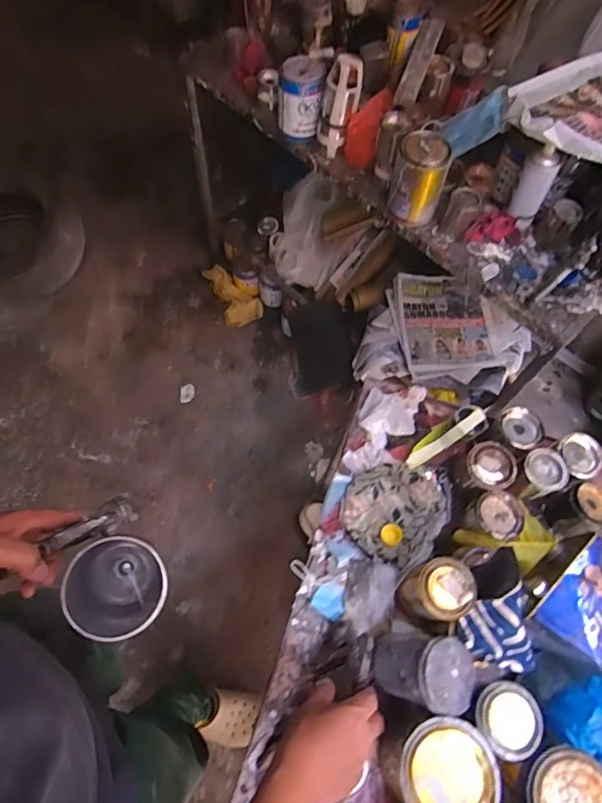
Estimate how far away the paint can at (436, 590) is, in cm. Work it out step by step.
Edge pixels: (397, 591), (477, 591)
Real span ≈ 10.8 cm
Span in the image = 477 − 397 = 80 px
Focal length ≈ 480 px
Depth = focal length × real span / span in the image = 480 × 10.8 / 80 = 64.8 cm
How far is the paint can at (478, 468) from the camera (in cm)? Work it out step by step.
Edge pixels: (447, 467), (518, 467)
Real span ≈ 11.1 cm
Span in the image = 518 − 447 = 71 px
Depth = focal length × real span / span in the image = 480 × 11.1 / 71 = 75.0 cm
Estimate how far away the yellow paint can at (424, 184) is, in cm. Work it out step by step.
Edge pixels: (435, 131), (404, 225)
Real span ≈ 20.3 cm
Span in the image = √((435 − 404)² + (225 − 131)²) = 99 px
Depth = focal length × real span / span in the image = 480 × 20.3 / 99 = 98.4 cm
